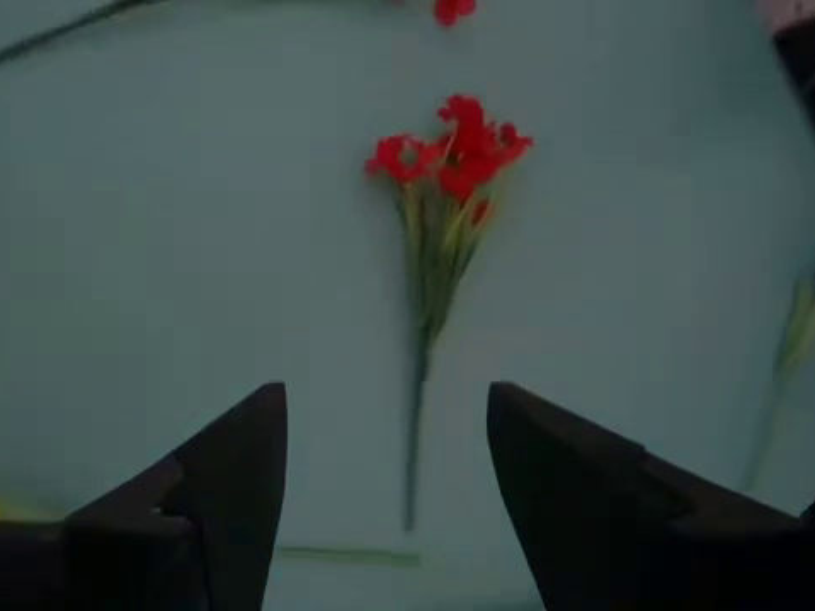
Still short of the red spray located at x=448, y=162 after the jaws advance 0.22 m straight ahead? Yes
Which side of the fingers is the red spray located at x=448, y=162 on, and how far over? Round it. 0.07 m right
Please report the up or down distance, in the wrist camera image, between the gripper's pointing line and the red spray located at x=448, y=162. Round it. 0.02 m up
